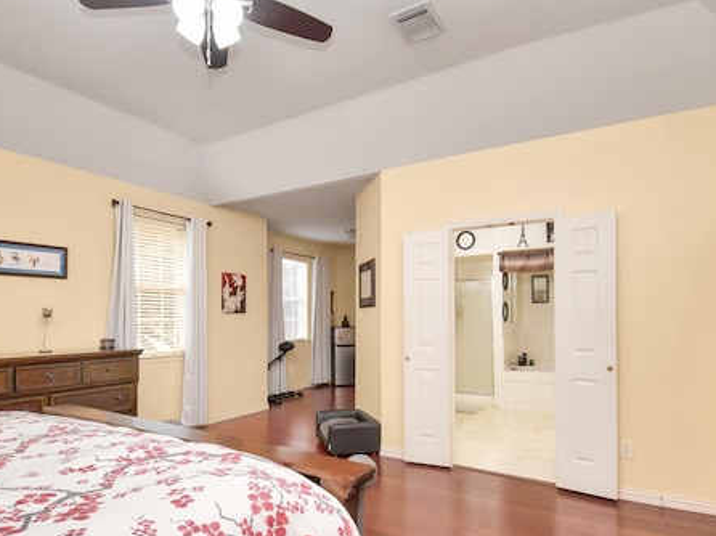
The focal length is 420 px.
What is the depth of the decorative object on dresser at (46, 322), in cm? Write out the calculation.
Edge pixels: (47, 307), (45, 353)
True size ≈ 38.9 cm
Size in the image = √((47 - 45)² + (353 - 307)²) = 46 px
Depth = focal length × true size / size in the image = 420 × 38.9 / 46 = 355.2 cm
